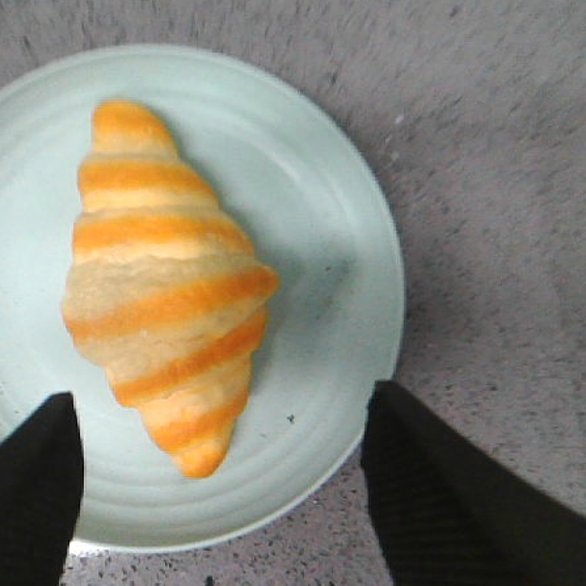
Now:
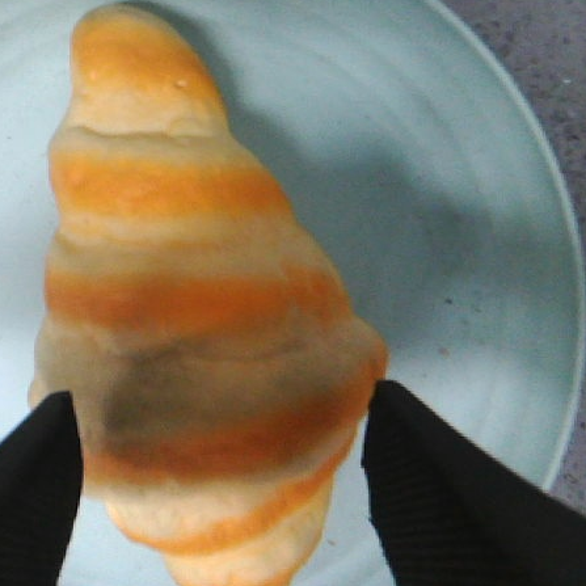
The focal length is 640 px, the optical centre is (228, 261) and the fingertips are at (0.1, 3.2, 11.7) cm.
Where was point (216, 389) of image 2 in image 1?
[167, 272]
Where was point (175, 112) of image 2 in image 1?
[145, 143]
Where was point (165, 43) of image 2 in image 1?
[141, 114]
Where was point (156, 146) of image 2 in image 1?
[134, 157]
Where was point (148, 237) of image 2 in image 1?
[129, 199]
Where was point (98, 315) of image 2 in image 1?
[101, 241]
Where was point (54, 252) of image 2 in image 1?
[78, 219]
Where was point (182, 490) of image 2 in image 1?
[149, 337]
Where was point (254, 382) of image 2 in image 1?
[189, 268]
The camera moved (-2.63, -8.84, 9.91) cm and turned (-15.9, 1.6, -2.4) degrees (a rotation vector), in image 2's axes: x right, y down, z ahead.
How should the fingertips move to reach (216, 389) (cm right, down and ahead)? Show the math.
Match in image 1: (167, 272)
Lens distortion: small
Corrected for the turn = (167, 272) rotated by (15.9, -1.6, 2.4) degrees = (150, 87)
Shift in y = 87 - 389 = -302 px
Pixels from centre = 87 - 261 = -174 px
Depth = (focal length × move down - pixels from centre × move ahead) / shift = (640 × (-8.84) - (-174) × 9.91) / (-302) = (-5657.6 - (-1724.34)) / (-302) = -3933.26 / (-302) = 13.0 cm
Right of the camera = (x - centre x) × depth / focal length = (216 - 228) × 13.0 / 640 = -0.2 cm
Down from the camera = (y - centre y) × depth / focal length = (389 - 261) × 13.0 / 640 = 2.6 cm
Offset = (right, down, depth) - fingertips = (-0.2, 2.6, 13.0) - (0.1, 3.2, 11.7) = (-0.3, -0.6, 1.3) cm
Between the fingers? maybe
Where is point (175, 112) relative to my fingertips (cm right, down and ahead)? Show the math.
Match in image 1: (145, 143)
Lens distortion: small
Corrected for the turn = (145, 143) rotated by (15.9, -1.6, 2.4) degrees = (127, -61)
Shift in y = -61 - 112 = -173 px
Pixels from centre = -61 - 261 = -322 px
Depth = (focal length × move down - pixels from centre × move ahead) / shift = (640 × (-8.84) - (-322) × 9.91) / (-173) = (-5657.6 - (-3191.02)) / (-173) = -2466.58 / (-173) = 14.3 cm
Right of the camera = (x - centre x) × depth / focal length = (175 - 228) × 14.3 / 640 = -1.2 cm
Down from the camera = (y - centre y) × depth / focal length = (112 - 261) × 14.3 / 640 = -3.3 cm
Offset = (right, down, depth) - fingertips = (-1.2, -3.3, 14.3) - (0.1, 3.2, 11.7) = (-1.3, -6.5, 2.6) cm
Between the fingers? no
